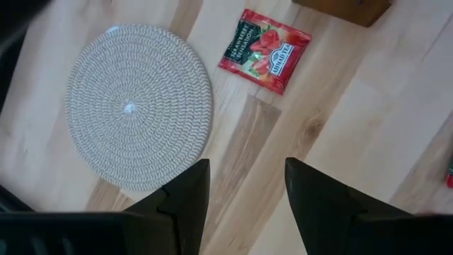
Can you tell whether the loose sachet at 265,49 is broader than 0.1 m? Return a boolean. false
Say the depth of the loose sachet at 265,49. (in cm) roughly 23.3 cm
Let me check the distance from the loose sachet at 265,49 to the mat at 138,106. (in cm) roughly 15.8 cm
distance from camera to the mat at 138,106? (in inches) roughly 10.6 in
